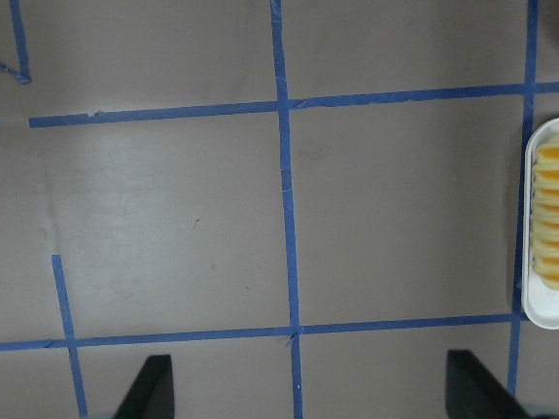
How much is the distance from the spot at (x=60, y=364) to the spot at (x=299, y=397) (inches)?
10.6 in.
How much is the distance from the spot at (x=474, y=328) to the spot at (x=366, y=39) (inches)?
12.8 in.
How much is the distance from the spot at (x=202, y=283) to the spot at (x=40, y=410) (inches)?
9.8 in.
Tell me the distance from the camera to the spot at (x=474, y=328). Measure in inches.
19.5 in.
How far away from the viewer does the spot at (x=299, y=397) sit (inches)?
20.2 in.
